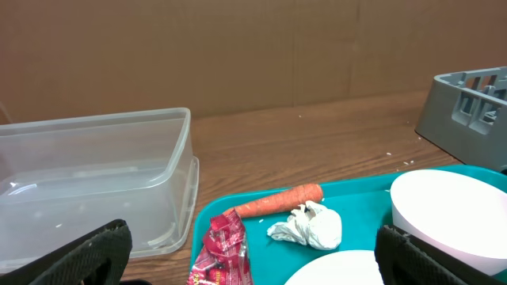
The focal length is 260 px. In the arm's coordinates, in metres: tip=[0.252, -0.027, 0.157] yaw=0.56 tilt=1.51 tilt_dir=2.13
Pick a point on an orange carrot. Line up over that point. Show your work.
Orange carrot: pixel (283, 201)
Where the gripper would land: below the image
Error right in the image ~ 0.031 m
Error up in the image ~ 0.173 m
Image right, in the arm's axes = (cos(yaw), sin(yaw)) = (cos(0.56), sin(0.56)) = (0.847, 0.531)
Image up, in the arm's axes = (-sin(yaw), cos(yaw)) = (-0.531, 0.847)
Move = error right * image right + error up * image up = 0.031 * (0.847, 0.531) + 0.173 * (-0.531, 0.847) = (-0.066, 0.163) m
New position = tip + move = (0.252, -0.027) + (-0.066, 0.163) = (0.186, 0.136) m
Length of the move = sqrt((-0.066)**2 + 0.163**2) = 0.176 m
Already lined up (within 0.02 m)? 0.176 >= 0.02, so no
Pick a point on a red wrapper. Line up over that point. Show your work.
Red wrapper: pixel (220, 268)
Where the gripper would land: below the image
Error right in the image ~ -0.039 m
Error up in the image ~ 0.087 m
Image right, in the arm's axes = (cos(yaw), sin(yaw)) = (cos(0.56), sin(0.56)) = (0.847, 0.531)
Image up, in the arm's axes = (-sin(yaw), cos(yaw)) = (-0.531, 0.847)
Move = error right * image right + error up * image up = -0.039 * (0.847, 0.531) + 0.087 * (-0.531, 0.847) = (-0.079, 0.053) m
New position = tip + move = (0.252, -0.027) + (-0.079, 0.053) = (0.173, 0.026) m
Length of the move = sqrt((-0.079)**2 + 0.053**2) = 0.095 m
Already lined up (within 0.02 m)? 0.095 >= 0.02, so no
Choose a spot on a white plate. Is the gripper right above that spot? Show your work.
White plate: pixel (347, 267)
Where the gripper would land: below the image
Error right in the image ~ 0.082 m
Error up in the image ~ 0.086 m
Image right, in the arm's axes = (cos(yaw), sin(yaw)) = (cos(0.56), sin(0.56)) = (0.847, 0.531)
Image up, in the arm's axes = (-sin(yaw), cos(yaw)) = (-0.531, 0.847)
Move = error right * image right + error up * image up = 0.082 * (0.847, 0.531) + 0.086 * (-0.531, 0.847) = (0.024, 0.116) m
New position = tip + move = (0.252, -0.027) + (0.024, 0.116) = (0.276, 0.089) m
Length of the move = sqrt(0.024**2 + 0.116**2) = 0.118 m
Lined up (within 0.02 m)? 0.118 >= 0.02, so no
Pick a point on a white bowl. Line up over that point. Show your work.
White bowl: pixel (449, 208)
Where the gripper would land: below the image
Error right in the image ~ 0.194 m
Error up in the image ~ 0.125 m
Image right, in the arm's axes = (cos(yaw), sin(yaw)) = (cos(0.56), sin(0.56)) = (0.847, 0.531)
Image up, in the arm's axes = (-sin(yaw), cos(yaw)) = (-0.531, 0.847)
Move = error right * image right + error up * image up = 0.194 * (0.847, 0.531) + 0.125 * (-0.531, 0.847) = (0.098, 0.209) m
New position = tip + move = (0.252, -0.027) + (0.098, 0.209) = (0.350, 0.182) m
Length of the move = sqrt(0.098**2 + 0.209**2) = 0.231 m
Already lined up (within 0.02 m)? 0.231 >= 0.02, so no
